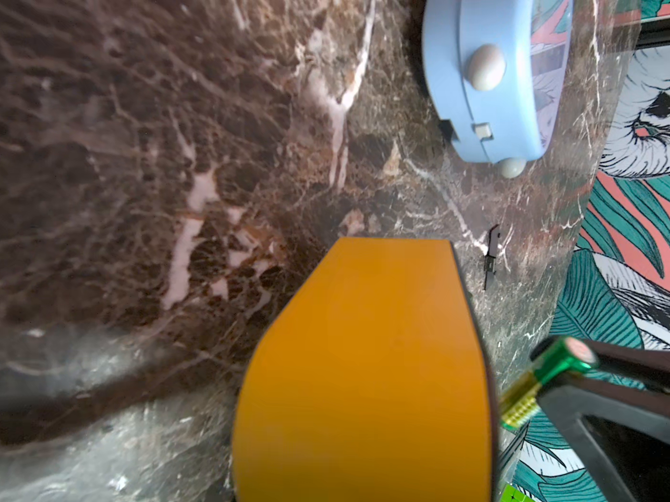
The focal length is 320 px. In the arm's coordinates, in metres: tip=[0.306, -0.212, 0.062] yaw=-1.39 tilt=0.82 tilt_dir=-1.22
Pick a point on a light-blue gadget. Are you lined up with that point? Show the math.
Light-blue gadget: at (493, 44)
Going straight down, the gripper lands at: (259, 382)
Offset right in the image ≈ 0.079 m
Offset up in the image ≈ 0.115 m
Image right, in the arm's axes = (cos(yaw), sin(yaw)) = (cos(-1.39), sin(-1.39)) = (0.180, -0.984)
Image up, in the arm's axes = (-sin(yaw), cos(yaw)) = (0.984, 0.180)
Move = offset right × image right + offset up × image up = 0.079 × (0.180, -0.984) + 0.115 × (0.984, 0.180) = (0.127, -0.057) m
Goal = tip + move = (0.306, -0.212) + (0.127, -0.057) = (0.433, -0.269) m
Distance to move = √(0.127² + (-0.057)²) = 0.139 m
Lined up (within 0.02 m)? 0.139 ≥ 0.02, so no
